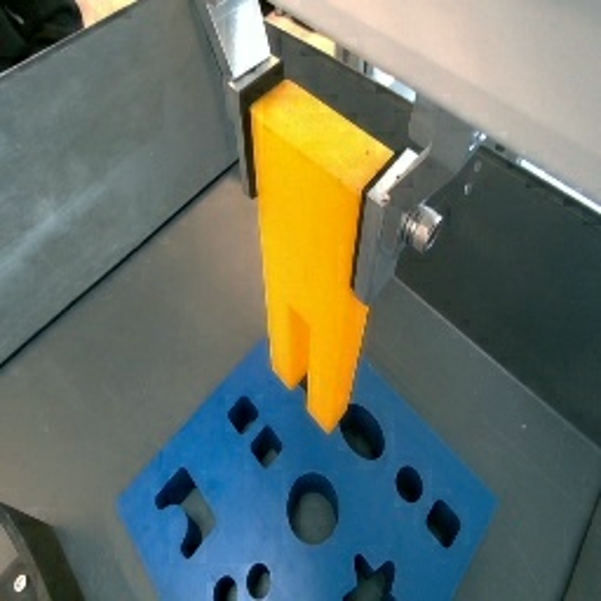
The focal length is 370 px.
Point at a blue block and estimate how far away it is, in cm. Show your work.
Location: (404, 508)
Edge pixels: (144, 471), (468, 471)
Size in the image = 468 − 144 = 324 px
Real size ≈ 27.8 cm
Distance = focal length × real size ÷ size in the image = 370 × 27.8 ÷ 324 = 31.7 cm
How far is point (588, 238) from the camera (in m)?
0.30
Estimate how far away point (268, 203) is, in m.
0.15
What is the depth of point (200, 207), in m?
0.53
